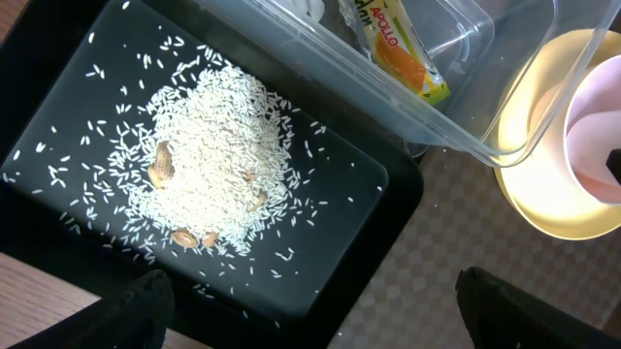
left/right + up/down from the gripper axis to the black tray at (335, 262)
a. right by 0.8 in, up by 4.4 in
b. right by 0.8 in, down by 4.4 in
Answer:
b.
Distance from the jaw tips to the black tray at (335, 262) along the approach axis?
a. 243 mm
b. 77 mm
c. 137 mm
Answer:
c.
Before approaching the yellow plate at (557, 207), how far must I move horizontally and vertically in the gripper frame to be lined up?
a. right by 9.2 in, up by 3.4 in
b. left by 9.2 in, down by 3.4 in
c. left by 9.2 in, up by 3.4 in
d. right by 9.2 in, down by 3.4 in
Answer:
d.
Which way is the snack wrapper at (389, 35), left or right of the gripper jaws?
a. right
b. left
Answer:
a.
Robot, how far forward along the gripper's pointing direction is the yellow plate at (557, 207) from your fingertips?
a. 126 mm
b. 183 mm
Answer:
b.
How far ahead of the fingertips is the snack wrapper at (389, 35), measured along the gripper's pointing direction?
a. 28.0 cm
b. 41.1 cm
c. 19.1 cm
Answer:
c.
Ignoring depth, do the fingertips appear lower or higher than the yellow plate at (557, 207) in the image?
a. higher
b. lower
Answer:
b.
